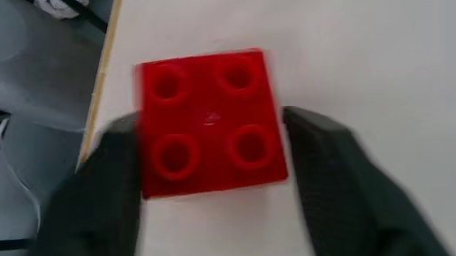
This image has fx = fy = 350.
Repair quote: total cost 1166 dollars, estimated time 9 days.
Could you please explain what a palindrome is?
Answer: A palindrome is a word or phrase that reads the same forwards and backwards, such as "level".
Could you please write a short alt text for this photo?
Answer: A red block with four round studs sits between two dark gripper fingers above a pale surface.
How about the red cube at column 212, row 122, does it exceed 10 mm across?
Answer: Yes
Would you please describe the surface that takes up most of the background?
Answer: It is a plain, pale, off-white surface that looks like a tabletop.
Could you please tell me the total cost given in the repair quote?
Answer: 1166 dollars
Camera distance of the red cube at column 212, row 122? Tell me briefly.
Answer: 89 mm or so.
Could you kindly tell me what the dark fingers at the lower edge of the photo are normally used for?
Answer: They are normally used for grasping and holding objects.
